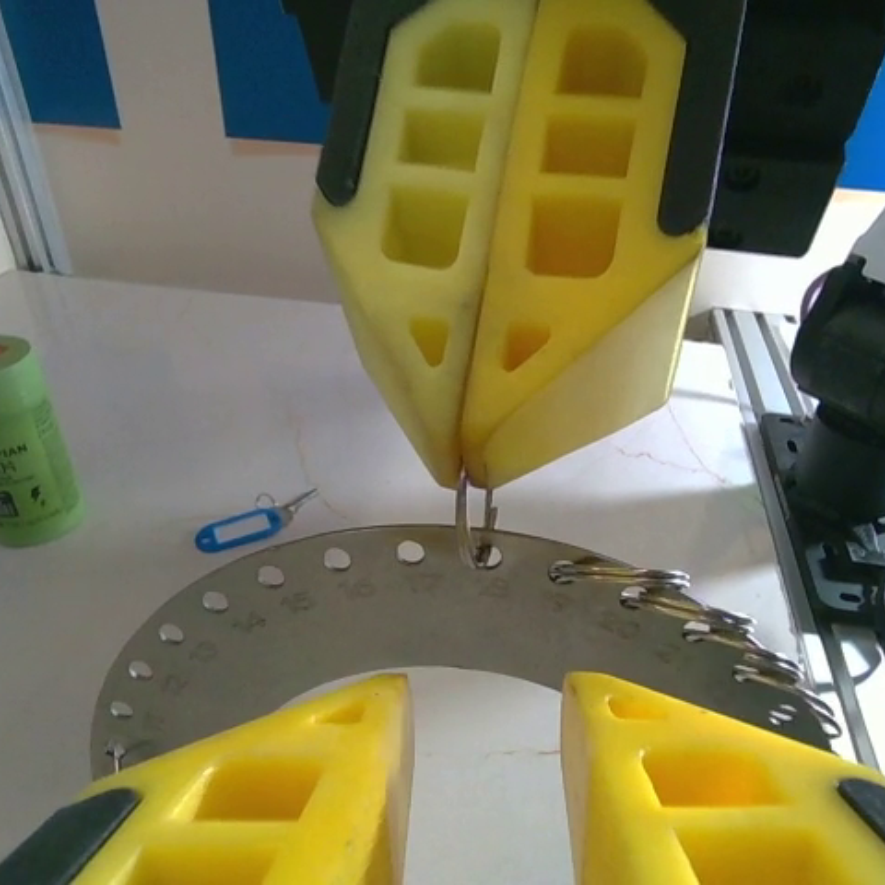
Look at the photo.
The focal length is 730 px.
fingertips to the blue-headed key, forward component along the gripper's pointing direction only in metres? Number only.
0.283
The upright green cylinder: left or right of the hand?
left
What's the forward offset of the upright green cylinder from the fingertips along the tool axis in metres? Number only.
0.256
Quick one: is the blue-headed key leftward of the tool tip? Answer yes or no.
yes
